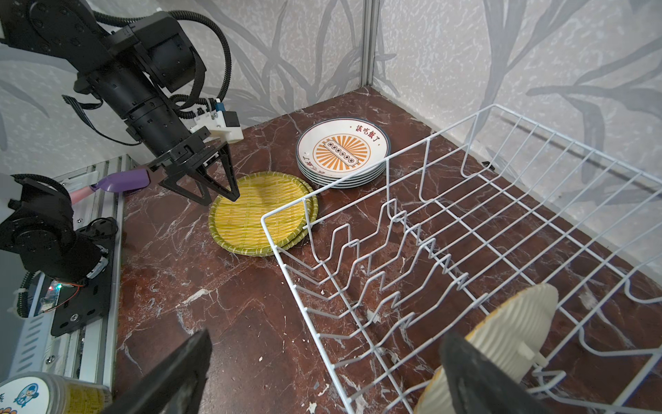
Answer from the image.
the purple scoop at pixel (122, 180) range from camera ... 51 cm
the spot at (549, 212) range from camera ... 41 cm
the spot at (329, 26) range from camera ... 64 cm
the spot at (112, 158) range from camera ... 60 cm
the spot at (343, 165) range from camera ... 48 cm
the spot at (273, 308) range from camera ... 34 cm
